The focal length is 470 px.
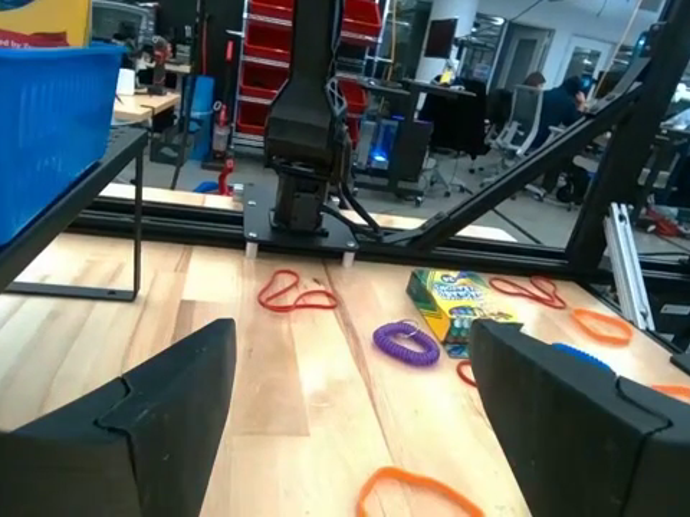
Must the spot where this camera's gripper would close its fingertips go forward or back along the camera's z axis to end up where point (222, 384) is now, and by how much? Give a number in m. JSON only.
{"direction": "back", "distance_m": 0.018}

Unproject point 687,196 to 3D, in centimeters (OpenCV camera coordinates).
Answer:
(283.1, -51.8, 402.4)

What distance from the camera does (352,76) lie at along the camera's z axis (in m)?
3.774

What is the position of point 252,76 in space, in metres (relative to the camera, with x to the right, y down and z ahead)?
(-0.763, -1.483, 3.757)

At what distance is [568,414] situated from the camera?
0.242ft

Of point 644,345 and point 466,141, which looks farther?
point 466,141

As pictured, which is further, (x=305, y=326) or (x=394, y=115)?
(x=394, y=115)

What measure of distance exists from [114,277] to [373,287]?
0.804 ft

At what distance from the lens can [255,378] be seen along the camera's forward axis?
31.3 cm

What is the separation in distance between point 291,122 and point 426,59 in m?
3.910

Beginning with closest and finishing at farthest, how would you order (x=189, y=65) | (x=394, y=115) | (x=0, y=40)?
(x=0, y=40)
(x=189, y=65)
(x=394, y=115)

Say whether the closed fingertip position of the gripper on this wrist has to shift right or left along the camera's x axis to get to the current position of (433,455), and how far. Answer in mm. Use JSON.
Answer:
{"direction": "right", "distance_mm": 50}

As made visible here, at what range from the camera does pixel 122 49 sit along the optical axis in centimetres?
20.8

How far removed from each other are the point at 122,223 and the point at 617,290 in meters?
0.585

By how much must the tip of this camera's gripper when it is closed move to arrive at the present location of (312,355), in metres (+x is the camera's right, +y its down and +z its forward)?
(-0.028, 0.053, 0.242)

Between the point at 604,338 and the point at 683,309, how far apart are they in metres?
0.275

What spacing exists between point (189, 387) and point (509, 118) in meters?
4.662

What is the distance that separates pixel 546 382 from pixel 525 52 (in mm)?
4908

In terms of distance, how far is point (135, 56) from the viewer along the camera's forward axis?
76.38 inches

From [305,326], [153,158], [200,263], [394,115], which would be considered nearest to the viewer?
[305,326]

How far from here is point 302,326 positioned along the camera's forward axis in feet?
1.263

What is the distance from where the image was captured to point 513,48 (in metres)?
4.318

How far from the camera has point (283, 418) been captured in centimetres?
28.5

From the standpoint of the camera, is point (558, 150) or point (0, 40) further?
point (558, 150)

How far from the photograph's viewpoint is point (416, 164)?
3.846 meters

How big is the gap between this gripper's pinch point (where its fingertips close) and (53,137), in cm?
12.6

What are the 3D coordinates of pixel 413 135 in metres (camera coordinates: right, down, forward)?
(0.533, -0.978, 3.755)
